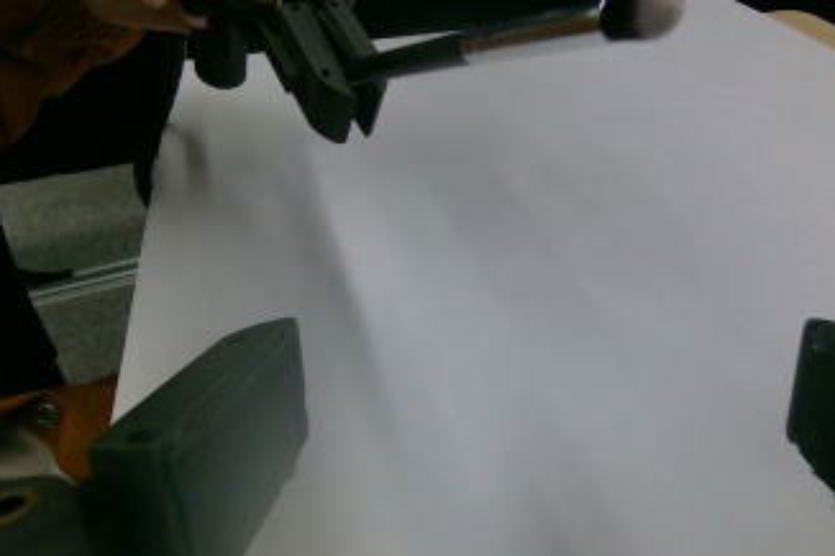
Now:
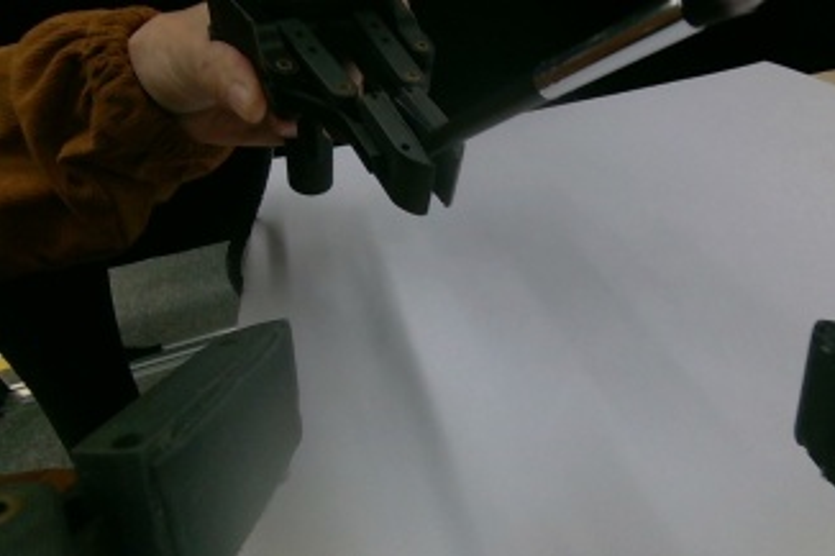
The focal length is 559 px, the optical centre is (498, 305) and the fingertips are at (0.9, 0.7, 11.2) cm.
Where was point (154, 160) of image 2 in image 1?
[43, 36]
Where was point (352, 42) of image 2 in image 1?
out of view
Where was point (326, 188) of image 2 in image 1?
[238, 83]
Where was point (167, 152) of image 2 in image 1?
[59, 27]
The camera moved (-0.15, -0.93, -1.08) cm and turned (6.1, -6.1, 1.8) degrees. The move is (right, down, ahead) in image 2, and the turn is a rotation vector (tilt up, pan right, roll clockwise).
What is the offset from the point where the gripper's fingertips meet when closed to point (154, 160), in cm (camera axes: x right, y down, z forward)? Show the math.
Match in image 1: (43, 36)
Lens distortion: small
Corrected for the turn = (43, 36) rotated by (-6.1, 6.1, -1.8) degrees = (144, 134)
Shift in y = 134 - 160 = -26 px
Pixels from centre = 134 - 305 = -171 px
Depth = (focal length * move down - pixels from centre * move ahead) / shift = (559 * (-0.93) - (-171) * (-1.08)) / (-26) = (-519.87 - 184.68) / (-26) = -704.55 / (-26) = 27.1 cm
Right of the camera ~ -16.8 cm
Down from the camera ~ -7.2 cm
From the fingertips = (right, down, depth) - fingertips = (-16.8, -7.2, 27.1) - (0.9, 0.7, 11.2) = (-17.7, -7.9, 15.9) cm
Between the fingers? no
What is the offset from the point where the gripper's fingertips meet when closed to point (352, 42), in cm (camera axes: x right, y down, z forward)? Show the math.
Match in image 1: out of view, so can't triangulate
Depth ~ 22.2 cm
Right of the camera ~ -5.9 cm
Down from the camera ~ -10.6 cm
From the fingertips = (right, down, depth) - fingertips = (-5.9, -10.6, 22.2) - (0.9, 0.7, 11.2) = (-6.8, -11.3, 11.0) cm
Between the fingers? no
